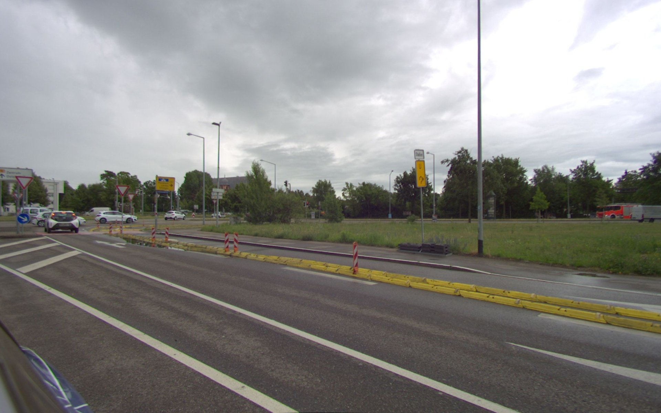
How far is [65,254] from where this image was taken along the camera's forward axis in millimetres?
11531

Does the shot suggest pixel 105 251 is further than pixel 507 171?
No

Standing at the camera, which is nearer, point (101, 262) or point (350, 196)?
point (101, 262)

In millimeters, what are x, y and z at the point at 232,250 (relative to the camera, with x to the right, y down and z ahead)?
(-3477, 1647, 12803)

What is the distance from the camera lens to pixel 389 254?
37.6ft

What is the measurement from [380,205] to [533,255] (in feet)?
227

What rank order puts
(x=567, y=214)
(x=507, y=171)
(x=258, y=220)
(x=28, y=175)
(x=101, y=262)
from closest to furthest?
(x=101, y=262) < (x=28, y=175) < (x=258, y=220) < (x=507, y=171) < (x=567, y=214)

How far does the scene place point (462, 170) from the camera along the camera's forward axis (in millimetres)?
47322

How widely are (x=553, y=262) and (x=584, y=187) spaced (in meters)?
82.8

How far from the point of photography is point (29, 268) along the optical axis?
885 centimetres

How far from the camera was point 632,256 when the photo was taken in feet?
30.8

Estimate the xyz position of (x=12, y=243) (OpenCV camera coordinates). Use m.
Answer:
(-14.29, 1.69, 15.72)

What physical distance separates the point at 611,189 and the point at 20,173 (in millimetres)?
96826

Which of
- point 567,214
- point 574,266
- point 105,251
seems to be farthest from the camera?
point 567,214

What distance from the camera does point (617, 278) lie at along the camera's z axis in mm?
8651

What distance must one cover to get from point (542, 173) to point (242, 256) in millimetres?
82265

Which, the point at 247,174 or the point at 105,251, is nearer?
the point at 105,251

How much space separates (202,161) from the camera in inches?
1497

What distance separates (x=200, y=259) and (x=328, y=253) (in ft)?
14.3

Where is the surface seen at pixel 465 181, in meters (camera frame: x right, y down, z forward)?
(19.50, -3.21, 47.71)

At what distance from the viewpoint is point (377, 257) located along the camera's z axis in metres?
11.0

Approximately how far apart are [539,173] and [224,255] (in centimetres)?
8041

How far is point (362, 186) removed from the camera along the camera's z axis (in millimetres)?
73438
